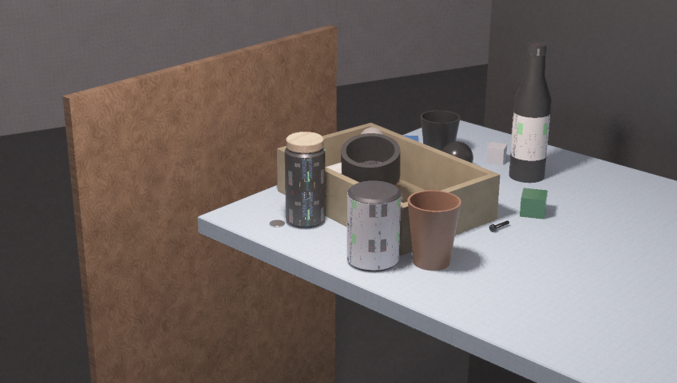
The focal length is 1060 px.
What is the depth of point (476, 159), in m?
1.870
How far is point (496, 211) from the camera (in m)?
1.631
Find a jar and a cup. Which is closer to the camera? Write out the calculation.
Jar: at (305, 179), depth: about 156.7 cm
Cup: at (439, 128), depth: about 182.0 cm
Depths: 156.7 < 182.0
Closer: jar
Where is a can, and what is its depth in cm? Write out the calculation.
Pixel: (373, 226)
Opposite edges: (372, 271), (374, 181)
Size in the image = sqrt((374 - 372)^2 + (271 - 181)^2) = 90 px
Physical size: about 12.5 cm
Depth = focal length * physical size / size in the image = 1060 * 12.5 / 90 = 147.2 cm
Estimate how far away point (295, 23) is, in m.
5.131
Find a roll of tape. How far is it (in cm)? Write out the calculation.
Pixel: (371, 152)
Opposite edges: (341, 159), (399, 159)
Size in the image = 399 - 341 = 58 px
Physical size: about 8.9 cm
Depth = focal length * physical size / size in the image = 1060 * 8.9 / 58 = 162.7 cm
